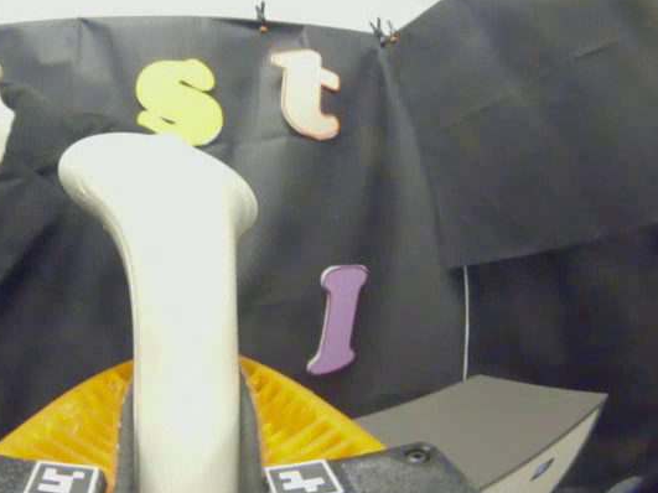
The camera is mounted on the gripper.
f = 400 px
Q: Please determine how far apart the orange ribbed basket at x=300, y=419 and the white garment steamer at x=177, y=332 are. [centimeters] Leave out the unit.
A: 4.7
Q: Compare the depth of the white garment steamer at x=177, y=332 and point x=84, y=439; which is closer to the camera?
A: point x=84, y=439
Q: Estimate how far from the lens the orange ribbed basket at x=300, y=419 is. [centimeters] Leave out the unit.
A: 10.6
